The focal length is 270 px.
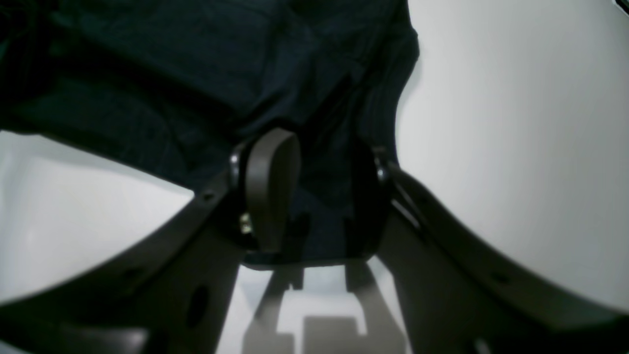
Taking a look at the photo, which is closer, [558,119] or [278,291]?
[278,291]

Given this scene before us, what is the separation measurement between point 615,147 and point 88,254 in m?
0.436

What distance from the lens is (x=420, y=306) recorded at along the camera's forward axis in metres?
0.074

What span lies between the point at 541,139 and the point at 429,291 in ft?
0.819

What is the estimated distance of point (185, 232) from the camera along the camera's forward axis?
67mm

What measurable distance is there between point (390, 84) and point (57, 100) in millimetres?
245

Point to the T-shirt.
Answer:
[196,64]

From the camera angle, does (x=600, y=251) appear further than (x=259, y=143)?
Yes

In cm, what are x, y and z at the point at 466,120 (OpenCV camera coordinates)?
(13.2, -5.0, 23.5)

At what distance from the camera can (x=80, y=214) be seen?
174 millimetres

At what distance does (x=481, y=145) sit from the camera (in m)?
0.228

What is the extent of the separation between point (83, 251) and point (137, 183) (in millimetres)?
52

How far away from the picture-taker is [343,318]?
6.85 inches

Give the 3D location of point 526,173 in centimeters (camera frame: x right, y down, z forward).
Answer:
(17.8, -0.3, 22.5)

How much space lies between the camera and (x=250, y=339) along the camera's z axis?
164 mm

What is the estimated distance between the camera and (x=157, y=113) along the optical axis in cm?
17.9

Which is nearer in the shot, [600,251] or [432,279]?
[432,279]

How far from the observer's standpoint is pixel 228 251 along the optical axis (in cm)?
8.4
